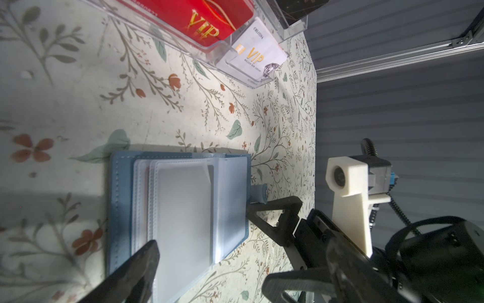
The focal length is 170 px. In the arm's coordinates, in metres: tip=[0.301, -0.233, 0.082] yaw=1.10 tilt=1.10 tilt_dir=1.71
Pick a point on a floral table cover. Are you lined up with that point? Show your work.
Floral table cover: at (99, 91)
Where the gripper would land, going straight down: (173, 230)
Error right in the picture ≈ -0.044 m
Error up in the picture ≈ 0.083 m
Picture right, in the arm's axes = (cos(yaw), sin(yaw)) = (cos(1.10), sin(1.10)) = (0.454, 0.891)
Picture up, in the arm's axes = (-sin(yaw), cos(yaw)) = (-0.891, 0.454)
Move = error right × picture right + error up × picture up = -0.044 × (0.454, 0.891) + 0.083 × (-0.891, 0.454) = (-0.094, -0.002) m
Target = tip + move = (0.301, -0.233) + (-0.094, -0.002) = (0.207, -0.235) m
Distance to move = √((-0.094)² + (-0.002)²) = 0.094 m
Lined up (within 0.02 m)? 0.094 ≥ 0.02, so no
